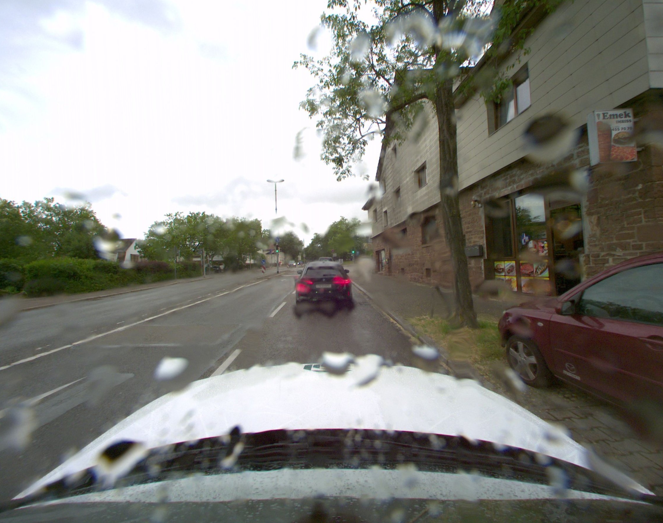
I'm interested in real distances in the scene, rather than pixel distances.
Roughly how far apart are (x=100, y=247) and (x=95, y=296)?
2995 centimetres

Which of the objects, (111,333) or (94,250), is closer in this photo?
(111,333)

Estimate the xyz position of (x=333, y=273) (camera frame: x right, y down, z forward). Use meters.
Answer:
(0.06, 0.37, 8.80)

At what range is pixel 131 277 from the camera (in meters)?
21.3

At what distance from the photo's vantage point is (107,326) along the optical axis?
22.4ft

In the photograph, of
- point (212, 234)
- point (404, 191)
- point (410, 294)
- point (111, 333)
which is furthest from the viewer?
point (212, 234)

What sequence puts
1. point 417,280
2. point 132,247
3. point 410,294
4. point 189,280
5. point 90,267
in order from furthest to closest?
1. point 132,247
2. point 189,280
3. point 90,267
4. point 417,280
5. point 410,294

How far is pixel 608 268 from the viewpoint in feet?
7.98

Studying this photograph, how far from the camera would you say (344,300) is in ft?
28.7

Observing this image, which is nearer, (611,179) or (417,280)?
(611,179)

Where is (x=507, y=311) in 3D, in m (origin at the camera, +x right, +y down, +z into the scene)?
(2.12, 0.59, 3.53)

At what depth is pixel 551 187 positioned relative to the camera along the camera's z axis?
679 centimetres

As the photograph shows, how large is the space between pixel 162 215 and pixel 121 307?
4899 centimetres

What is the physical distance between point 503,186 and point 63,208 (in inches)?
2524

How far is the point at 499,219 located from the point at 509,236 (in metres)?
0.80

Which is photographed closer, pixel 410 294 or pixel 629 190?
pixel 629 190

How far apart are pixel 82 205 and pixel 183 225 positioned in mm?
19776

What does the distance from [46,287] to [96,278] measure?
3183 mm

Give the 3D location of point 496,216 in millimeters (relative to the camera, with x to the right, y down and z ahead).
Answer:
(5207, -1405, 9126)

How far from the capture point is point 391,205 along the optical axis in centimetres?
1911

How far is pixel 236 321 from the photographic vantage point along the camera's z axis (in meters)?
7.24

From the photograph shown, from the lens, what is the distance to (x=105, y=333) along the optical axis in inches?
239

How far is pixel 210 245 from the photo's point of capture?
5362 centimetres
